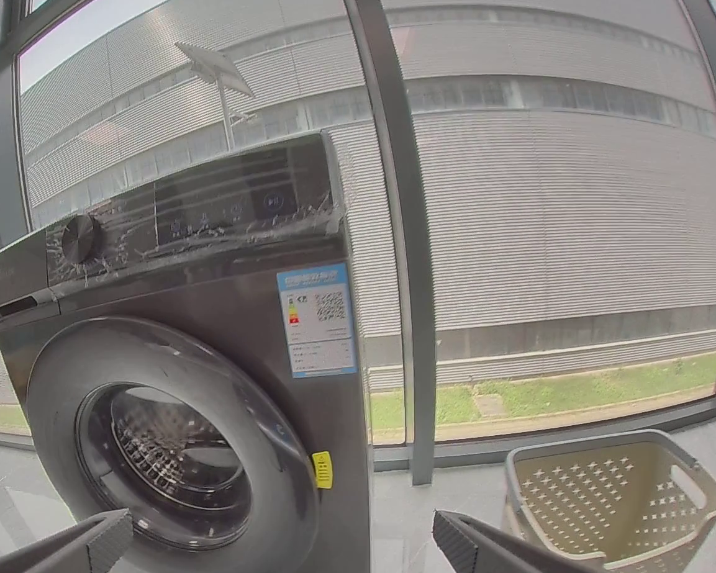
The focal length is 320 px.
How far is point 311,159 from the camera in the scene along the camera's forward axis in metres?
0.29

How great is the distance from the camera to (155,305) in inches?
11.93

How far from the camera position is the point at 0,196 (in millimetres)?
775

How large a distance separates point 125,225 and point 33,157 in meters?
1.30

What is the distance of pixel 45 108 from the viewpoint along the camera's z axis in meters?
0.86

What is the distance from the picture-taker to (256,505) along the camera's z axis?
1.125 ft

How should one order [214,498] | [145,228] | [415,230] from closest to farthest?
[145,228] → [214,498] → [415,230]

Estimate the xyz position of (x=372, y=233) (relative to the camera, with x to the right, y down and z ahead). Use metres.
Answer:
(0.044, -0.149, 0.934)

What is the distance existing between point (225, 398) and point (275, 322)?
11.0cm

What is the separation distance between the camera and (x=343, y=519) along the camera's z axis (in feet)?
1.11

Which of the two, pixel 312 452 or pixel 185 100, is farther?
pixel 185 100

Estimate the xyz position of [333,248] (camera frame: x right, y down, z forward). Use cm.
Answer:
(-2.1, -3.6, 30.0)

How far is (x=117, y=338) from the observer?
0.30 m

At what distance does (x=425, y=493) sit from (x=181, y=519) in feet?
2.35

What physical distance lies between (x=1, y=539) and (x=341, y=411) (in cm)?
134.3

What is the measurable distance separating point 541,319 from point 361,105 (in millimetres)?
796

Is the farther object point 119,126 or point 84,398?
point 119,126

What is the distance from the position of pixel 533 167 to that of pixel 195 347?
958 millimetres

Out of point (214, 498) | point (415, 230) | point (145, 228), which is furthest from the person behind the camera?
point (415, 230)

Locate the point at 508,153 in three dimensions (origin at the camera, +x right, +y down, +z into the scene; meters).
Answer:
(0.415, -0.365, 0.865)

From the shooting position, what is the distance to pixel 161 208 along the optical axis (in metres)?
0.29

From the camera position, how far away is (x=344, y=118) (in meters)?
0.90

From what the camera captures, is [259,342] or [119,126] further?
[119,126]
